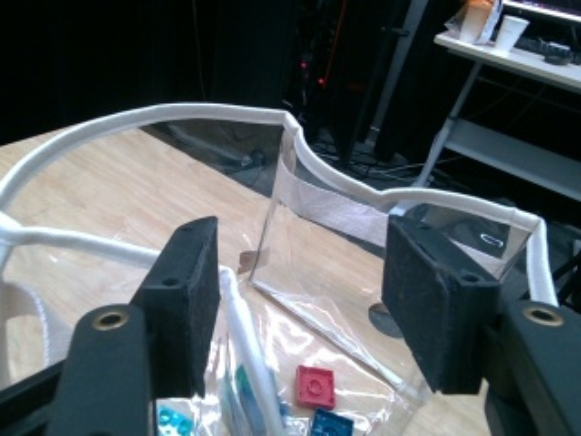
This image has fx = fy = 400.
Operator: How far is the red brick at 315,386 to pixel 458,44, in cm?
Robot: It's about 124.5 cm.
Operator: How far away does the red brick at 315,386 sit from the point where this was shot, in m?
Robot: It's roughly 0.329 m from the lens.
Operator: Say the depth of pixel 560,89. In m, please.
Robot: Estimated at 1.558 m.
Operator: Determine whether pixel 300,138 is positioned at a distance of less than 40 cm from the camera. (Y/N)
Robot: Y.
